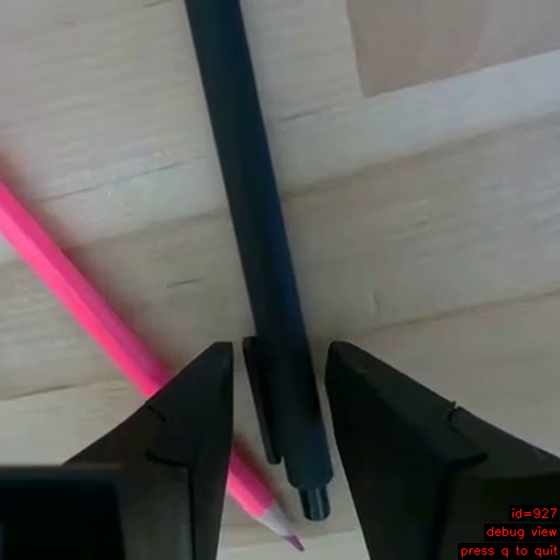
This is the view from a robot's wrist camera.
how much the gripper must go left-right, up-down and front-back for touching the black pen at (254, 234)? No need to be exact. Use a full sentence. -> Measured from the fingertips in the gripper frame, the black pen at (254, 234) lies 1 centimetre to the left, 3 centimetres up and 1 centimetre back.
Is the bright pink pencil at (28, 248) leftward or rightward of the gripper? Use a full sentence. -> Measured against the claw, the bright pink pencil at (28, 248) lies left.
